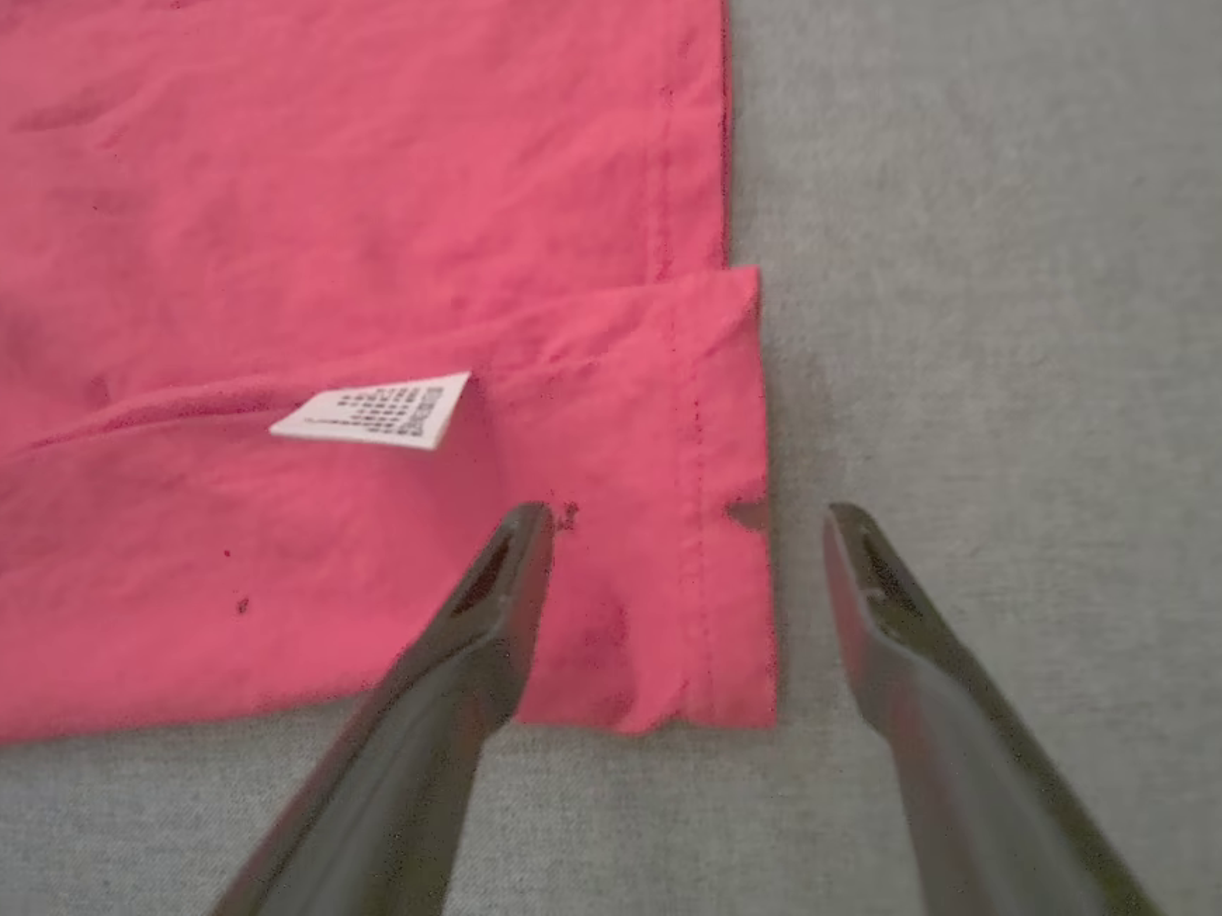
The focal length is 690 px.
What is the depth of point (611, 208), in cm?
15.6
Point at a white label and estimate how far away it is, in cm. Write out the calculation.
Location: (391, 415)
Edges: (272, 434), (453, 410)
Apparent size = √((453 − 272)² + (434 − 410)²) = 183 px
True size ≈ 3.6 cm
Depth = focal length × true size ÷ apparent size = 690 × 3.6 ÷ 183 = 13.6 cm
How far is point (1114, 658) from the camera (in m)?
0.12
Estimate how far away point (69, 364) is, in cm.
15.4
